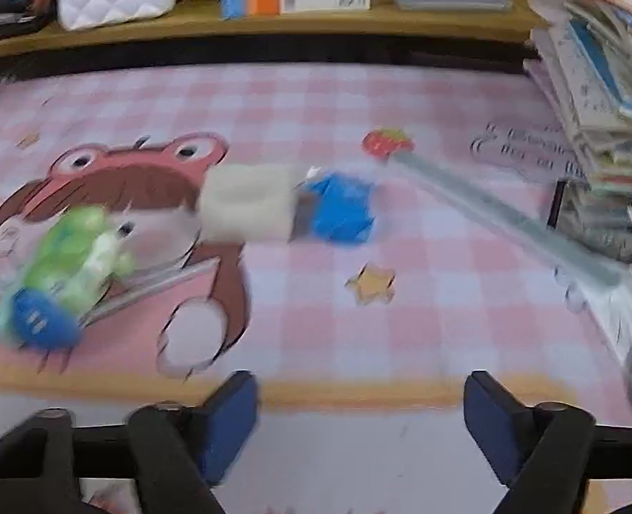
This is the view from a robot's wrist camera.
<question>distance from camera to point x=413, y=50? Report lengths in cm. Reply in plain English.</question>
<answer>The z-distance from the camera to point x=413, y=50 is 49.7 centimeters.</answer>
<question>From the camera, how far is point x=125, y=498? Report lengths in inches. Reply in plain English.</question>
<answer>Along the camera's viewing axis, point x=125, y=498 is 7.7 inches out.</answer>
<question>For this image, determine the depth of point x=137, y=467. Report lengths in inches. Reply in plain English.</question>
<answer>Point x=137, y=467 appears at a camera distance of 2.8 inches.</answer>
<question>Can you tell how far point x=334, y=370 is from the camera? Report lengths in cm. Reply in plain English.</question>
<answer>From where the picture was taken, point x=334, y=370 is about 24.5 centimeters away.</answer>
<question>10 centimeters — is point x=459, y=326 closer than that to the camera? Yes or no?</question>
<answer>no</answer>
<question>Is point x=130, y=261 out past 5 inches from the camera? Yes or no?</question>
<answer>yes</answer>
